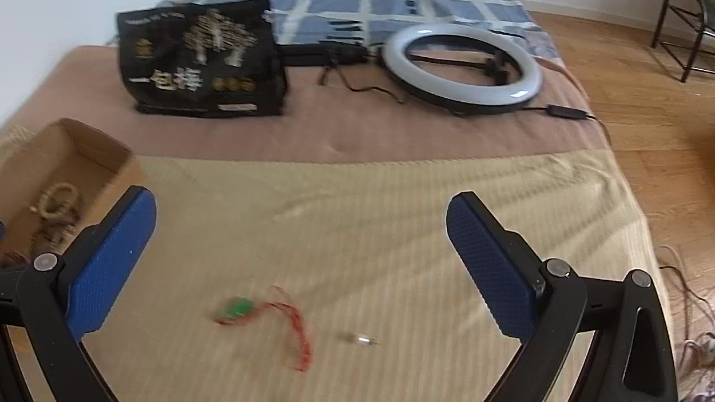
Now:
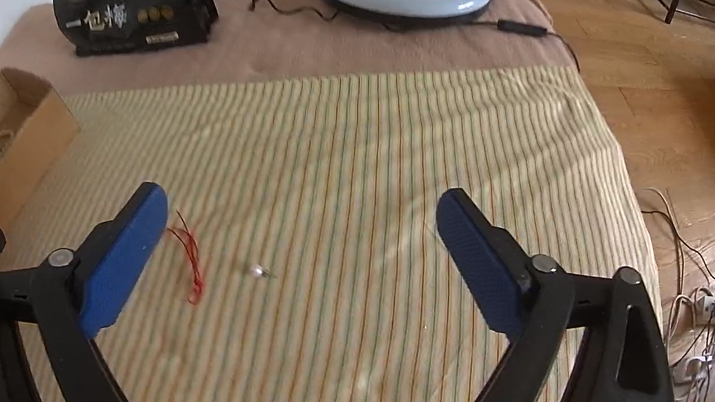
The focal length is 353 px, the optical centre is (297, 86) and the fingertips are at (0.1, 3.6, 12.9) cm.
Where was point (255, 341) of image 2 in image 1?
[360, 398]
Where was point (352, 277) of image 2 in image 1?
[441, 340]
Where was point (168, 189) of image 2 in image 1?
[265, 262]
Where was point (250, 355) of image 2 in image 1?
out of view
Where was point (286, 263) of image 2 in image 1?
[386, 333]
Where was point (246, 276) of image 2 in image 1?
[351, 345]
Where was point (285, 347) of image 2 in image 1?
out of view
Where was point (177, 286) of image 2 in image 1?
[283, 356]
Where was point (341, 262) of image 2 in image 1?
[432, 329]
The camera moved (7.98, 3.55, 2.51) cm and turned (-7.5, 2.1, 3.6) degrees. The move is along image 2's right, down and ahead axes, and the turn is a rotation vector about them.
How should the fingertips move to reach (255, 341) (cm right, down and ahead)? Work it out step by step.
In image 1: (360, 398)
Lens distortion: too large to triangulate
Depth ~ 18.3 cm
Right of the camera ~ -2.7 cm
Down from the camera ~ 16.4 cm
Offset = (right, down, depth) - fingertips = (-2.7, 16.4, 18.3) - (0.1, 3.6, 12.9) = (-2.8, 12.8, 5.4) cm
Between the fingers? no
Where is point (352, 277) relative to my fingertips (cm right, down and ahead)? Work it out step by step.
In image 1: (441, 340)
Lens distortion: too large to triangulate
Depth ~ 21.0 cm
Right of the camera ~ 3.7 cm
Down from the camera ~ 12.7 cm
Offset = (right, down, depth) - fingertips = (3.7, 12.7, 21.0) - (0.1, 3.6, 12.9) = (3.6, 9.1, 8.1) cm
Between the fingers? no
